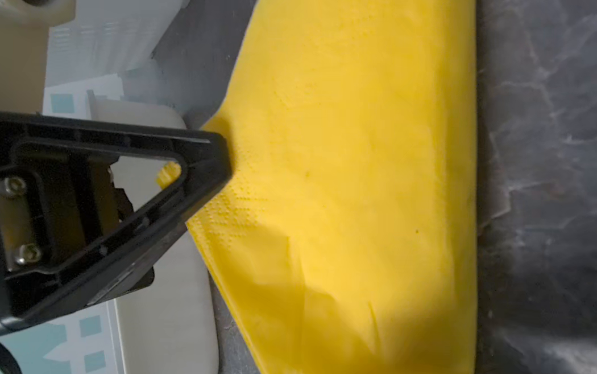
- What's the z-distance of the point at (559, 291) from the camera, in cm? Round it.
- Around 7 cm.
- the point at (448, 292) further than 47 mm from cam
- yes
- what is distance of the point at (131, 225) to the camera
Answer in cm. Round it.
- The depth is 13 cm.
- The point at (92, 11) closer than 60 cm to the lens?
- yes
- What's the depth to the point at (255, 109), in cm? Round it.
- Close to 12 cm.
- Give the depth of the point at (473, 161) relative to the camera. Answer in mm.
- Depth: 84 mm.
